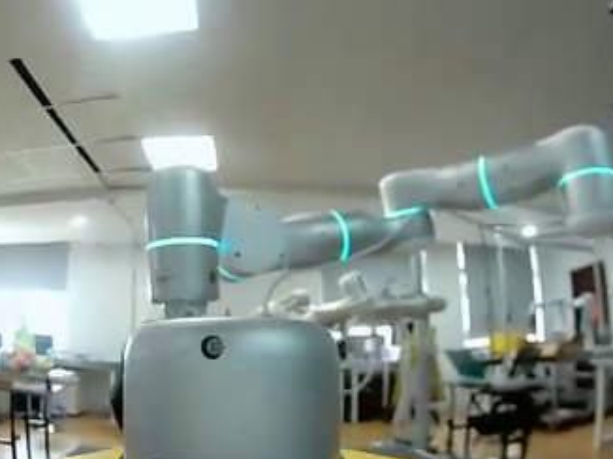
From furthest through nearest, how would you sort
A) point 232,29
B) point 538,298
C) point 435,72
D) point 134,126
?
point 538,298, point 134,126, point 435,72, point 232,29

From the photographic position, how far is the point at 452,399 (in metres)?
2.23

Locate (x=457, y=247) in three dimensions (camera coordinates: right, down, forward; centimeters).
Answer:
(207.0, 19.2, 516.8)

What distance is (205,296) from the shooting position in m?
0.49

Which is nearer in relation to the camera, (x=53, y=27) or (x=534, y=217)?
(x=53, y=27)

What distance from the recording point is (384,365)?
425.8 cm

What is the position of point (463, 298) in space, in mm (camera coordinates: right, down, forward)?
(2085, 833, 4909)

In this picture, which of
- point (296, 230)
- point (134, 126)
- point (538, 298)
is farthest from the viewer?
point (538, 298)

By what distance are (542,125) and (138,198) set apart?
13.309 ft

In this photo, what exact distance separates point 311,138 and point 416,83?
104.9 cm

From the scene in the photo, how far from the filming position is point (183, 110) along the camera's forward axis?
9.016ft

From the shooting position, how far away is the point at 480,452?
2.49 m

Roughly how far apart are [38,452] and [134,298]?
243.2 cm

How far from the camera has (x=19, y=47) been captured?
172.3 centimetres

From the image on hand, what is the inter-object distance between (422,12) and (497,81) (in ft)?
2.95

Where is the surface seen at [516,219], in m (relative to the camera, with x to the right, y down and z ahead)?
(2.697, -0.209, 4.617)

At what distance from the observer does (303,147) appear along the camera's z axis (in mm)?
3456

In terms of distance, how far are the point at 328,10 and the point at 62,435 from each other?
425.5cm

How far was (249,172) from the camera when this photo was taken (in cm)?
383.1

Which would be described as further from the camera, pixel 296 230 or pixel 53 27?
pixel 53 27

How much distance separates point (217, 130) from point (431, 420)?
102.02 inches

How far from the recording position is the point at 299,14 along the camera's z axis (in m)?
1.97

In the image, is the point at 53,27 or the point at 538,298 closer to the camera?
the point at 53,27
